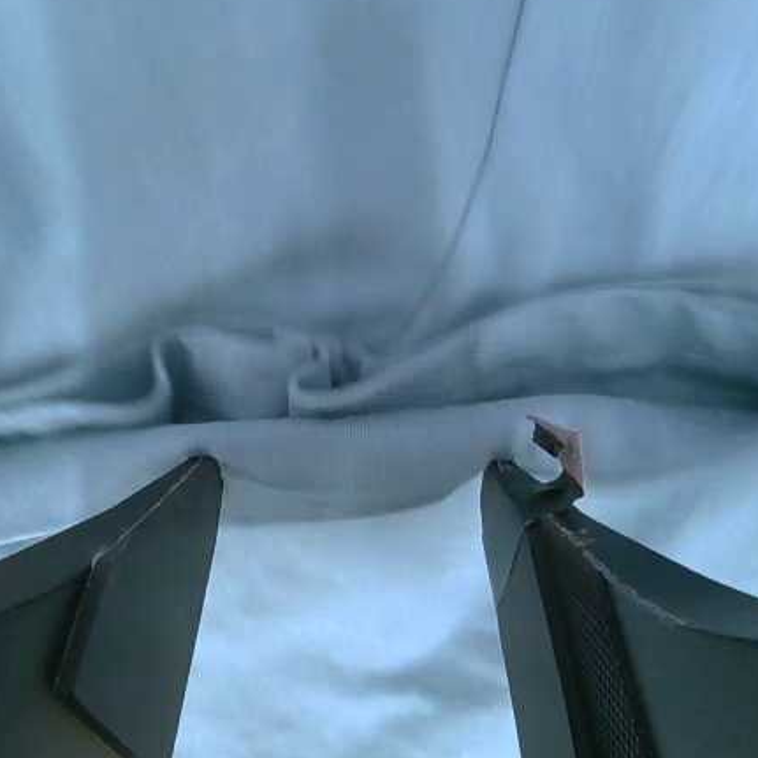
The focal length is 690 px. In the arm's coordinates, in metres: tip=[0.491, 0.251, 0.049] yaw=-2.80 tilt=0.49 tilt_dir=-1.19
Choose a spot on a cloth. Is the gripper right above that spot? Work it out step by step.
Cloth: at (308, 229)
Where the gripper would land: (348, 463)
Error right in the picture: about -0.009 m
Error up in the picture: about 0.049 m
Picture right, in the arm's axes = (cos(yaw), sin(yaw)) = (cos(-2.80), sin(-2.80)) = (-0.942, -0.335)
Picture up, in the arm's axes = (-sin(yaw), cos(yaw)) = (0.335, -0.942)
Move = error right * picture right + error up * picture up = -0.009 * (-0.942, -0.335) + 0.049 * (0.335, -0.942) = (0.025, -0.043) m
Goal = tip + move = (0.491, 0.251) + (0.025, -0.043) = (0.516, 0.208) m
Distance to move = sqrt(0.025^2 + (-0.043)^2) = 0.050 m
Lined up (within 0.02 m)? 0.050 >= 0.02, so no
